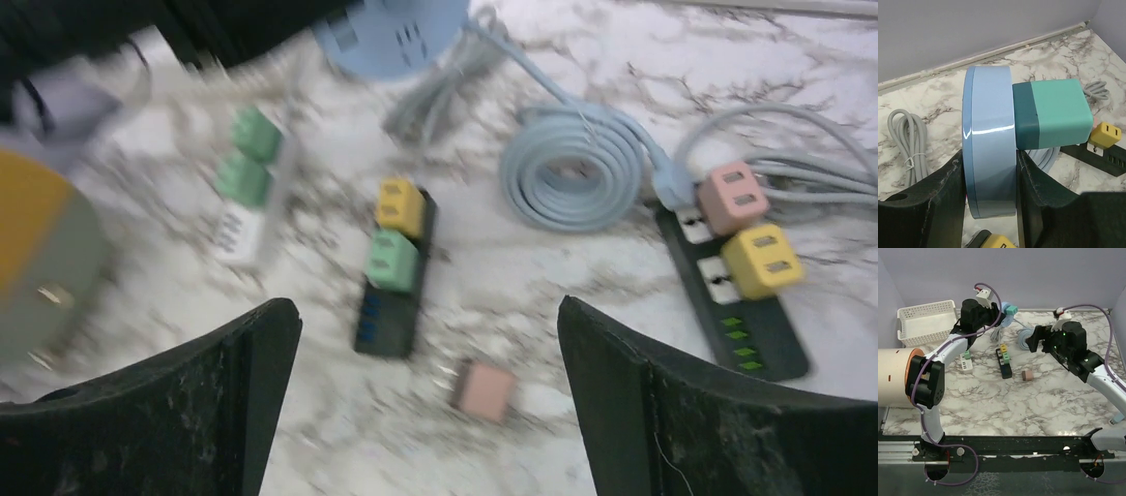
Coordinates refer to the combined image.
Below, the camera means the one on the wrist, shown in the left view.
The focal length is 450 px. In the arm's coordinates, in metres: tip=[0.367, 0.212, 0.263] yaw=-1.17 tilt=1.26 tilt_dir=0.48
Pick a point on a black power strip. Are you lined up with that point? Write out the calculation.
Black power strip: pixel (394, 299)
Spot straight below the gripper: (509, 376)
Offset right in the image: about -0.095 m
Offset up in the image: about 0.066 m
Image right, in the arm's axes = (cos(yaw), sin(yaw)) = (cos(-1.17), sin(-1.17)) = (0.390, -0.921)
Image up, in the arm's axes = (-sin(yaw), cos(yaw)) = (0.921, 0.390)
Move = offset right * image right + offset up * image up = -0.095 * (0.390, -0.921) + 0.066 * (0.921, 0.390) = (0.024, 0.113) m
Target = tip + move = (0.367, 0.212) + (0.024, 0.113) = (0.391, 0.325) m
Length of the move = sqrt(0.024^2 + 0.113^2) = 0.116 m
Lined up (within 0.02 m)? 0.116 >= 0.02, so no
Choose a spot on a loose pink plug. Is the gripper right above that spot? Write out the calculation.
Loose pink plug: pixel (484, 391)
Spot straight below the gripper: (509, 376)
Offset right in the image: about -0.020 m
Offset up in the image: about -0.011 m
Image right, in the arm's axes = (cos(yaw), sin(yaw)) = (cos(-1.17), sin(-1.17)) = (0.390, -0.921)
Image up, in the arm's axes = (-sin(yaw), cos(yaw)) = (0.921, 0.390)
Move = offset right * image right + offset up * image up = -0.020 * (0.390, -0.921) + (-0.011) * (0.921, 0.390) = (-0.018, 0.014) m
Target = tip + move = (0.367, 0.212) + (-0.018, 0.014) = (0.349, 0.226) m
Length of the move = sqrt((-0.018)^2 + 0.014^2) = 0.023 m
Lined up (within 0.02 m)? 0.023 >= 0.02, so no
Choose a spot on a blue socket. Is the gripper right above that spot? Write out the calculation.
Blue socket: pixel (389, 20)
Spot straight below the gripper: (509, 376)
Offset right in the image: about -0.038 m
Offset up in the image: about 0.191 m
Image right, in the arm's axes = (cos(yaw), sin(yaw)) = (cos(-1.17), sin(-1.17)) = (0.390, -0.921)
Image up, in the arm's axes = (-sin(yaw), cos(yaw)) = (0.921, 0.390)
Move = offset right * image right + offset up * image up = -0.038 * (0.390, -0.921) + 0.191 * (0.921, 0.390) = (0.161, 0.109) m
Target = tip + move = (0.367, 0.212) + (0.161, 0.109) = (0.528, 0.321) m
Length of the move = sqrt(0.161^2 + 0.109^2) = 0.194 m
Lined up (within 0.02 m)? 0.194 >= 0.02, so no
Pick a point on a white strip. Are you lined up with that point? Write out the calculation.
White strip: pixel (240, 232)
Spot straight below the gripper: (509, 376)
Offset right in the image: about -0.264 m
Offset up in the image: about 0.150 m
Image right, in the arm's axes = (cos(yaw), sin(yaw)) = (cos(-1.17), sin(-1.17)) = (0.390, -0.921)
Image up, in the arm's axes = (-sin(yaw), cos(yaw)) = (0.921, 0.390)
Move = offset right * image right + offset up * image up = -0.264 * (0.390, -0.921) + 0.150 * (0.921, 0.390) = (0.035, 0.302) m
Target = tip + move = (0.367, 0.212) + (0.035, 0.302) = (0.402, 0.514) m
Length of the move = sqrt(0.035^2 + 0.302^2) = 0.304 m
Lined up (within 0.02 m)? 0.304 >= 0.02, so no
